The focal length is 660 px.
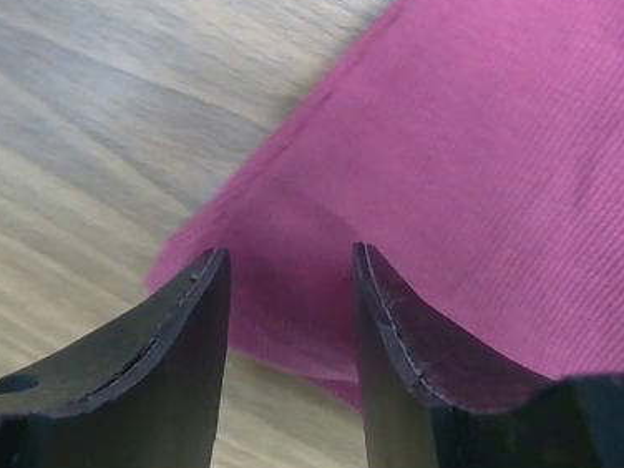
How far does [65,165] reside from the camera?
6.41 inches

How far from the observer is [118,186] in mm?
163

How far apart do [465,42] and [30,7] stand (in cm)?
10.2

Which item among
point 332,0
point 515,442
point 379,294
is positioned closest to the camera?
point 515,442

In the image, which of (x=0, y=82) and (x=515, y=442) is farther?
(x=0, y=82)

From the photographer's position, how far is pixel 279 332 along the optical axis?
6.56 inches

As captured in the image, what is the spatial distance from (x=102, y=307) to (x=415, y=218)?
0.278 ft

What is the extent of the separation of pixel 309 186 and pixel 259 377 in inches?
2.09

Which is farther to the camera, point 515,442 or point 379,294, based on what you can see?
point 379,294

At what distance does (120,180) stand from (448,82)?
8.3cm

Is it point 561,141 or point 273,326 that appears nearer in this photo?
point 561,141

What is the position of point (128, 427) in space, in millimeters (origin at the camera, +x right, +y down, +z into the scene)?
(-19, 20, 71)

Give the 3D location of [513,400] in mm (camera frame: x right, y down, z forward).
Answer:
(20, 16, 66)

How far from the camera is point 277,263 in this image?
0.531 ft

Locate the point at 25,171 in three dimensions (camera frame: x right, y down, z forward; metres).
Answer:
(-0.073, -0.016, 0.165)

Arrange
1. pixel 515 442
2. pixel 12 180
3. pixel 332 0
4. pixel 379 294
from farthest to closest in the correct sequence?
pixel 12 180
pixel 332 0
pixel 379 294
pixel 515 442

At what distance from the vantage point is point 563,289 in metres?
0.157

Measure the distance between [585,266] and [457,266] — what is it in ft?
0.097

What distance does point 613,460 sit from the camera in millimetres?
32

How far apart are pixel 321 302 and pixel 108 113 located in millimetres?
69

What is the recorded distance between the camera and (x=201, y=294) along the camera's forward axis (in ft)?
0.371

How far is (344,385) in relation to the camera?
0.563ft

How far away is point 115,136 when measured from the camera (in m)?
0.159
